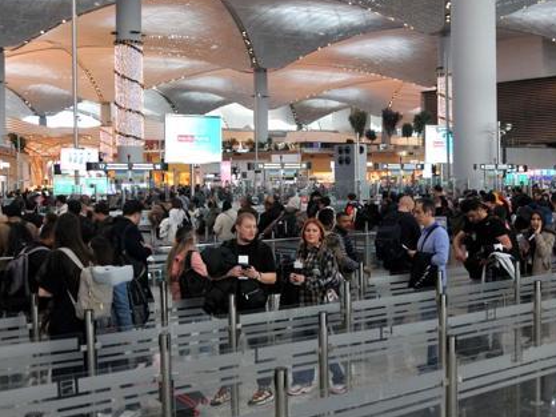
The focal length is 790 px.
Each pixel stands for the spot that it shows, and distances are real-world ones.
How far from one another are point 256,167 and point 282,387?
90.7ft

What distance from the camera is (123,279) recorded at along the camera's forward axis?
5.67m

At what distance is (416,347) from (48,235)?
11.3ft

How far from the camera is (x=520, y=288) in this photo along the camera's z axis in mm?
7298

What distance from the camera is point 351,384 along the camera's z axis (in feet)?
19.2

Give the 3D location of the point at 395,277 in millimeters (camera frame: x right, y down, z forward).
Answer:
(1216, 719, 8149)

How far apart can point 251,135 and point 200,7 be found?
36979mm

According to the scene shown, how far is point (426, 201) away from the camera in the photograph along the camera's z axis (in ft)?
23.8

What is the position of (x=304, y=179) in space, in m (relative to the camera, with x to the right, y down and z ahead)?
(1.05, -1.13, 30.64)

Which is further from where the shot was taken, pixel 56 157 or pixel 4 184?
pixel 56 157

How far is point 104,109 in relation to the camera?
7173 centimetres

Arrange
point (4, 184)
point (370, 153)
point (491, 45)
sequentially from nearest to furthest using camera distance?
point (491, 45), point (4, 184), point (370, 153)

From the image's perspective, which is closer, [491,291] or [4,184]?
[491,291]

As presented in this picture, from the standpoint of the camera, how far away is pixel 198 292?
6069 millimetres

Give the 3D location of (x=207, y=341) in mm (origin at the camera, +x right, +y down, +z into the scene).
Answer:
(-486, 931, 5638)

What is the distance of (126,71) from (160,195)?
884cm

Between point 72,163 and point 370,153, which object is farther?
point 370,153

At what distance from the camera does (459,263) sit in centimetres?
942

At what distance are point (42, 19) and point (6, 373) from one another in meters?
38.9

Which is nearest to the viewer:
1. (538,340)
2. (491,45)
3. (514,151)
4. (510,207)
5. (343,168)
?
(538,340)

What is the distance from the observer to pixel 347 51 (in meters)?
54.2

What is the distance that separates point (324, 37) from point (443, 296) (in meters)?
43.7

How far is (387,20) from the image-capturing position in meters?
45.1
